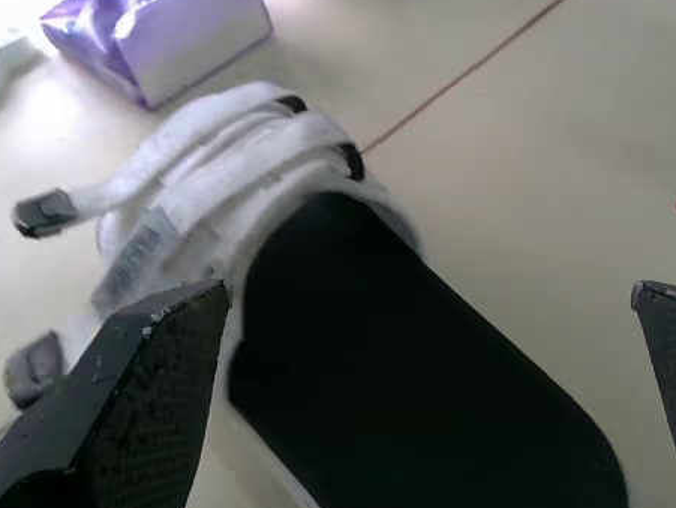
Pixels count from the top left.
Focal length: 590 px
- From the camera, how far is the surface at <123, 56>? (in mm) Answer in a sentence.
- The z-distance from the camera to the surface at <123, 56> is 334 mm.
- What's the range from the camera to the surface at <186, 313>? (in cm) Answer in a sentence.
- The surface at <186, 313> has a depth from the camera of 8.3 cm.
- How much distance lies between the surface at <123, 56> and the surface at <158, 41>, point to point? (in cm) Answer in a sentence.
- Measured point to point, the surface at <123, 56> and the surface at <158, 41> are 2.1 cm apart.
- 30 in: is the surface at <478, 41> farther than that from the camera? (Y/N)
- N
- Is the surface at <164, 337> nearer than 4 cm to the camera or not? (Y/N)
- N
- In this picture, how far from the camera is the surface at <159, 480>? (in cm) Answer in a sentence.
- The surface at <159, 480> sits 7.3 cm from the camera.
